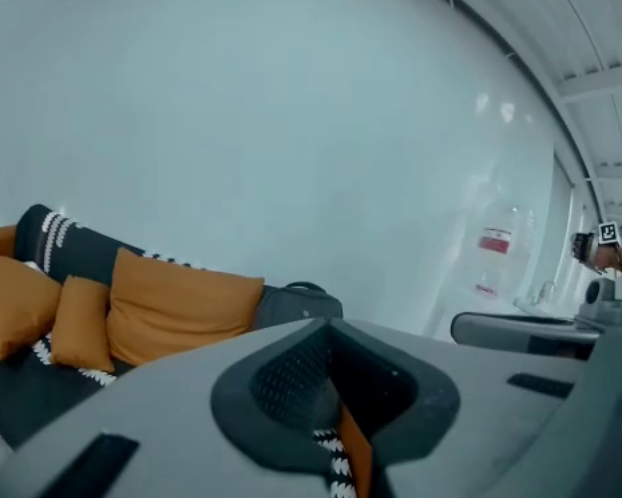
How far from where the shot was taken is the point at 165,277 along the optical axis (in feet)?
1.964

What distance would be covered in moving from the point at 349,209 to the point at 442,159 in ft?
1.807

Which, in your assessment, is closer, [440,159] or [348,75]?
[348,75]

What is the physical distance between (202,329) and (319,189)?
61.5 cm

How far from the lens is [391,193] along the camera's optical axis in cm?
79.3

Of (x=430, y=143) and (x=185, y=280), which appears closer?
(x=185, y=280)

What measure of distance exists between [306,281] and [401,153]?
68.4 cm

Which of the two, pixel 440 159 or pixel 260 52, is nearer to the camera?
pixel 260 52

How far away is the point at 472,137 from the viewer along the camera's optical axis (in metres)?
0.798

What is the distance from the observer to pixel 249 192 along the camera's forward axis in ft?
2.295

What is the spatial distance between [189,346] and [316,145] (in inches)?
31.20

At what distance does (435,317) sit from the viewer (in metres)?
0.951

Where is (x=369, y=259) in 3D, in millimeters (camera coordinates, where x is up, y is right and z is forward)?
(-47, 253, 850)

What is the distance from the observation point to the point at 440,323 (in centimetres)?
90.4

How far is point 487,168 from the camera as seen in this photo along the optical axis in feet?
2.831

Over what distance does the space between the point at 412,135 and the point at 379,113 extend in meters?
0.190

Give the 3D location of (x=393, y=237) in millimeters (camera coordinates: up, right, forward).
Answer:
(45, 366, 847)

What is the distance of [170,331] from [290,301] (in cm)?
38.5

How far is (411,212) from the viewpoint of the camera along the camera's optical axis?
0.832 metres

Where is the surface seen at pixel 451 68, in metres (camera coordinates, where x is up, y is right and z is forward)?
(0.963, 0.757, 0.678)

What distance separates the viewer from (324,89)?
0.638 m
